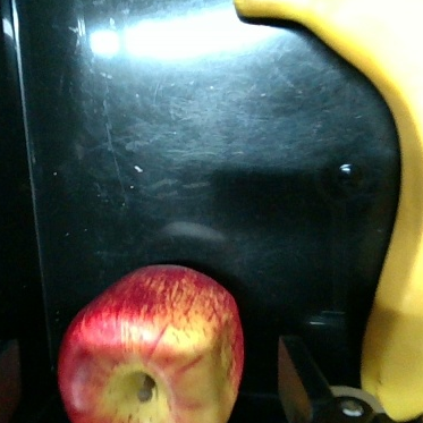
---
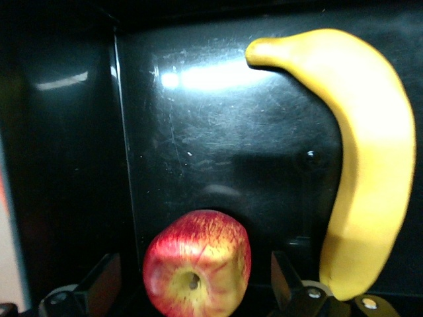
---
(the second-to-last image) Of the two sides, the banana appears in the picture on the right.
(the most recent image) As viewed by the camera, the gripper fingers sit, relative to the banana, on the left.
